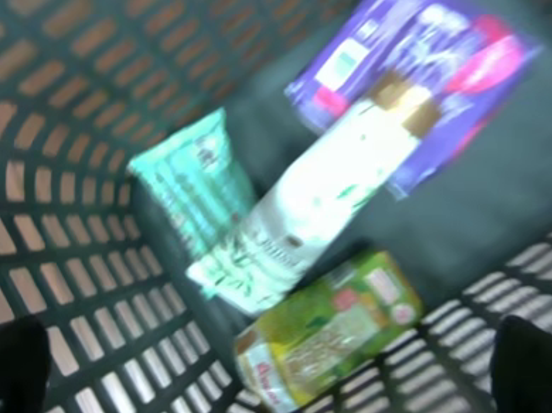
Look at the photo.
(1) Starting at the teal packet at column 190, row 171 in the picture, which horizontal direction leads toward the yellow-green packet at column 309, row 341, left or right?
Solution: right
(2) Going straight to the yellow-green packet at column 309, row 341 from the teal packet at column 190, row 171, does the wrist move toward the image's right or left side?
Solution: right
